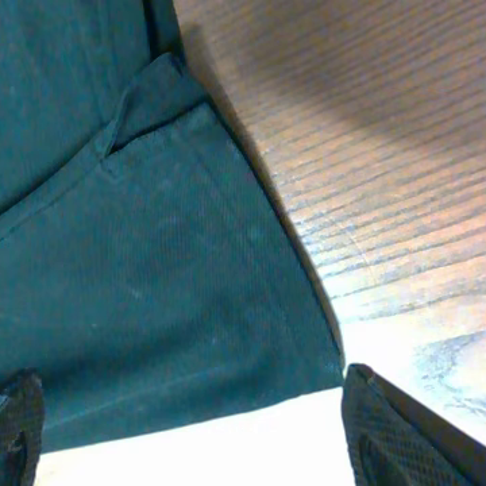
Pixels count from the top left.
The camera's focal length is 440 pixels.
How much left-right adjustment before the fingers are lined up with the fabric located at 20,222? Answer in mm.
83 mm to the left
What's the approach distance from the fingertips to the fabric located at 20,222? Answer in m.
0.127 m
